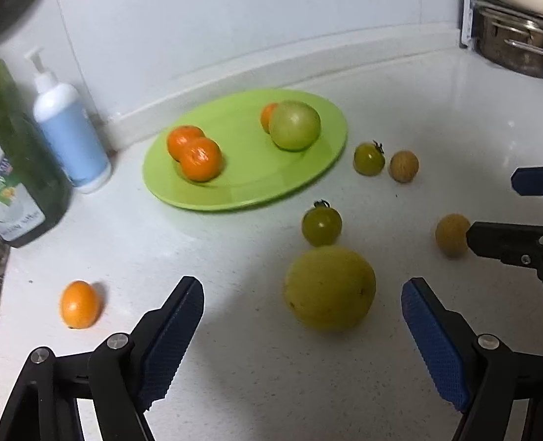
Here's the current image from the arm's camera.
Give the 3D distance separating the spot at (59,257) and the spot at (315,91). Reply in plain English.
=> A string stretched from the spot at (59,257) to the spot at (315,91) would measure 394 millimetres.
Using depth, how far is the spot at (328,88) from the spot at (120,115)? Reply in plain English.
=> The actual distance between the spot at (328,88) and the spot at (120,115) is close to 301 millimetres.
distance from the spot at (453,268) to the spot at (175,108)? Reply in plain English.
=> Between the spot at (453,268) and the spot at (175,108), the distance is 383 millimetres.
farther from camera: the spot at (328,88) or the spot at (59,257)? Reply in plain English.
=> From the camera's viewpoint, the farther of the spot at (328,88) and the spot at (59,257) is the spot at (328,88).
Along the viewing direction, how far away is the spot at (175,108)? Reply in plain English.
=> Measured from the camera, the spot at (175,108) is 388 millimetres away.
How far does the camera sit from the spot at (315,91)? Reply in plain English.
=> In this image, the depth of the spot at (315,91) is roughly 405 millimetres.
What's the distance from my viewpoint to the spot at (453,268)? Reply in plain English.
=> The range from the camera to the spot at (453,268) is 182 millimetres.
